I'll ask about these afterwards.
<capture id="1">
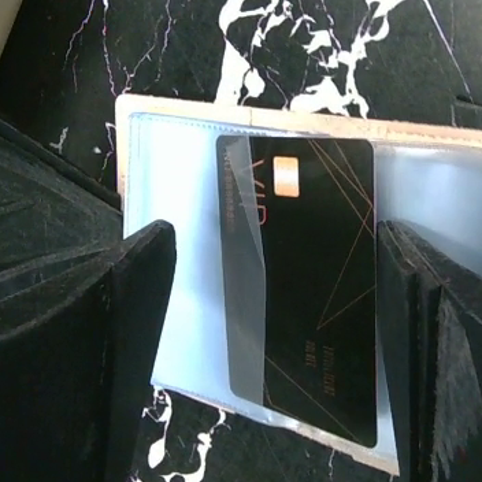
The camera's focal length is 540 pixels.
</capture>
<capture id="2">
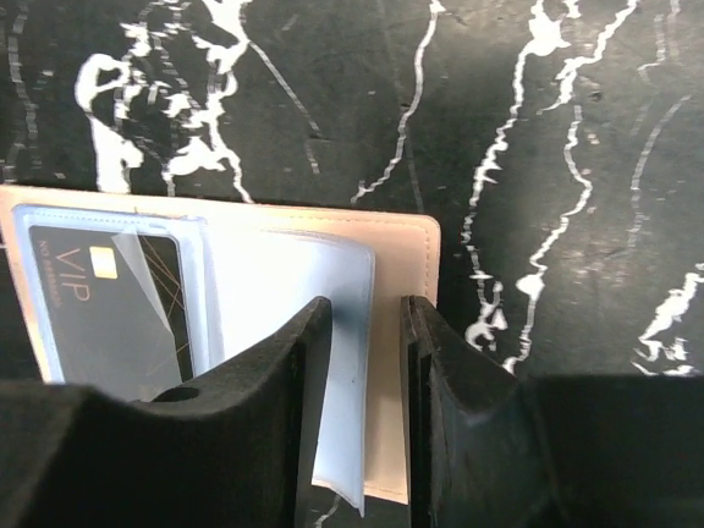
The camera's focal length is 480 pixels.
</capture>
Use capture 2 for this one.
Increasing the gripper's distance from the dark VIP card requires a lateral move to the right.
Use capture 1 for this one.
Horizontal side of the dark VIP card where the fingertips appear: left
